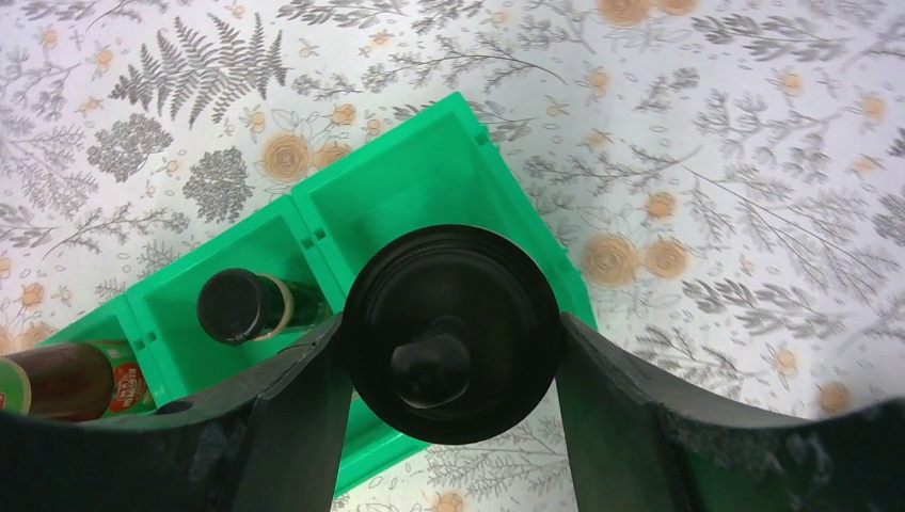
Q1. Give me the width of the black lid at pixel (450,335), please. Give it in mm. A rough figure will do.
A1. Roughly 59mm

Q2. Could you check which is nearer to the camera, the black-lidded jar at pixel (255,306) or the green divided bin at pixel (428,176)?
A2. The black-lidded jar

